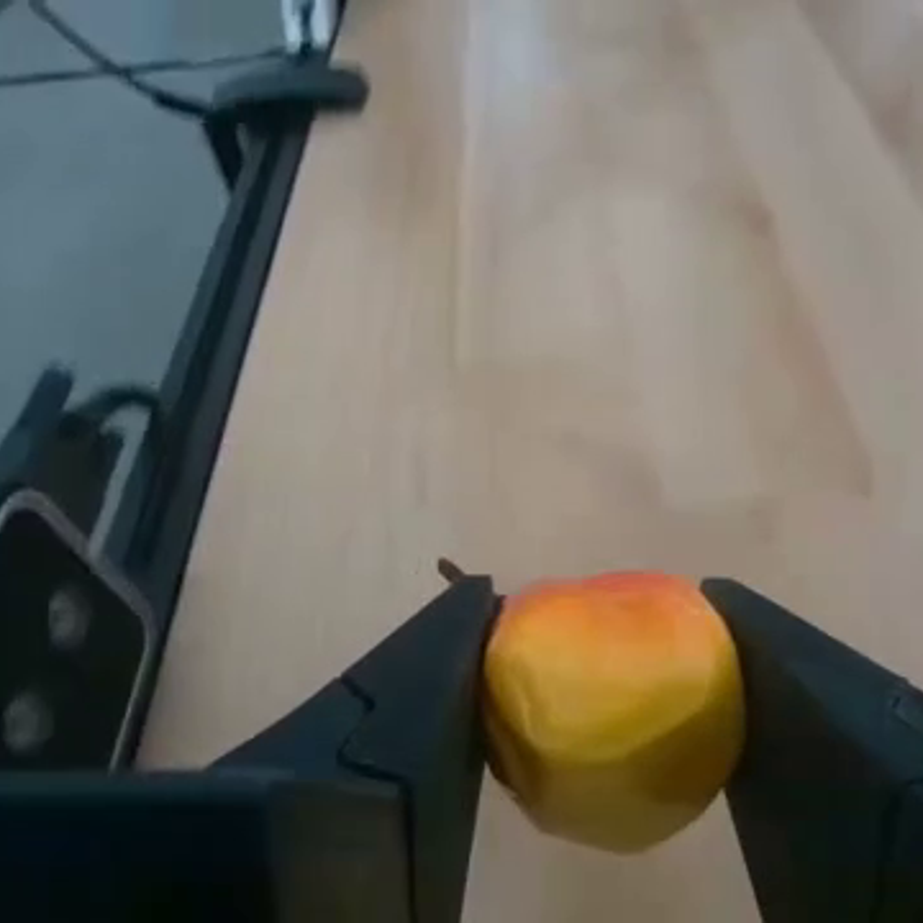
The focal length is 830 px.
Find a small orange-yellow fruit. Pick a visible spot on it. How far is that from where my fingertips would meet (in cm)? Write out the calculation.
Where the fingertips would meet: pixel (615, 607), depth ≈ 10.9 cm
Small orange-yellow fruit: pixel (611, 667), depth ≈ 8.4 cm
Ahead = object depth − fingertip depth = 8.4 − 10.9 = -2.5 cm
Right of the fingertips ≈ -0.3 cm
Down from the fingertips ≈ 0.2 cm
Total distance = √(ahead² + right² + down²) = √((-2.5)² + (-0.3)² + 0.2²) = 2.5 cm
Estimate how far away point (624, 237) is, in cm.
24.4
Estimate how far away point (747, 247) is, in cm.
23.5
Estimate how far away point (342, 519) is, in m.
0.18
